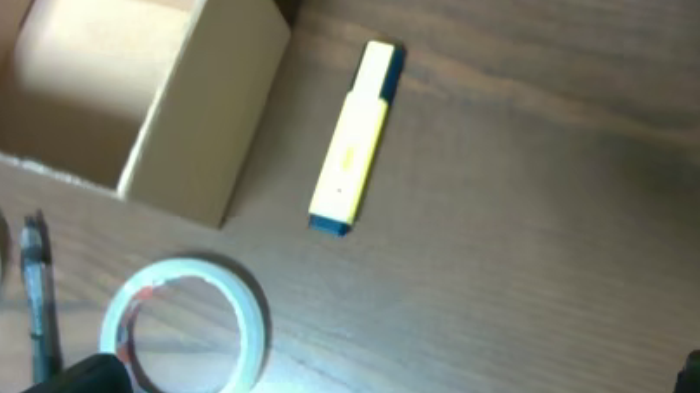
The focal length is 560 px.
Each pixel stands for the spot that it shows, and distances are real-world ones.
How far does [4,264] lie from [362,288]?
0.229m

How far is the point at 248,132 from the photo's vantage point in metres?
0.346

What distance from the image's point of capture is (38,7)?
15.75 inches

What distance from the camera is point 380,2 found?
0.351 m

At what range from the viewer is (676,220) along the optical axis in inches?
11.52

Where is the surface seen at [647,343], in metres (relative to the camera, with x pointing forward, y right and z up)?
(0.285, 0.158, -0.078)

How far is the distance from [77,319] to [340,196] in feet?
0.584

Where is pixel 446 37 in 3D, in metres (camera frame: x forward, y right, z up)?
(0.338, 0.059, 0.097)

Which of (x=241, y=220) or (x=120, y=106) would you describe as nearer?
(x=241, y=220)

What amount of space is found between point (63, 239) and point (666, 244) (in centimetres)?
35.7

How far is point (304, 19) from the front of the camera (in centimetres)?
35.9

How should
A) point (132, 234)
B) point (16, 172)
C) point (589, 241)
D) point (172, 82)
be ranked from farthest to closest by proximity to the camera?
point (16, 172) > point (132, 234) > point (589, 241) > point (172, 82)

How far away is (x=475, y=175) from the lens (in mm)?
319

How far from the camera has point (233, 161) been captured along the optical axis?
33.8 centimetres

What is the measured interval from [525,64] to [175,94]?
19.6cm

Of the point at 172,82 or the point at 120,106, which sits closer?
the point at 172,82

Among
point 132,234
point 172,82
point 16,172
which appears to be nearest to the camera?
point 172,82

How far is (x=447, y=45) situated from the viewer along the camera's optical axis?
1.105 feet

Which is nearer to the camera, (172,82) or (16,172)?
(172,82)

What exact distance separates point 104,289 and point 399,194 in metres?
0.187

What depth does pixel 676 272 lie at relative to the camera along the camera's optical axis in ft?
0.945

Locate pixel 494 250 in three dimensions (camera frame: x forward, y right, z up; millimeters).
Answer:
(310, 81, -30)

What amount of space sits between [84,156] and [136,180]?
136 mm
